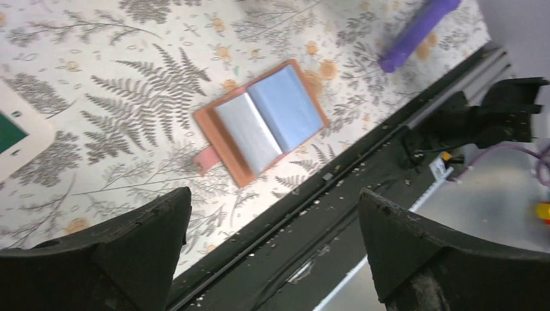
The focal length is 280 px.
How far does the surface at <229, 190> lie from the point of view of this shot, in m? 0.336 m from the camera.
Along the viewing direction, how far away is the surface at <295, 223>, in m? The camera is 0.373 m from the surface at <295, 223>.
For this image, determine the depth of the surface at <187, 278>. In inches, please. The camera is 12.2 in from the surface at <187, 278>.
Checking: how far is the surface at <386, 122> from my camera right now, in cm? 46.2 cm, roughly.
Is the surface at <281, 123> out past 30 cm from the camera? yes
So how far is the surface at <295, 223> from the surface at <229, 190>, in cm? approx 10.2 cm
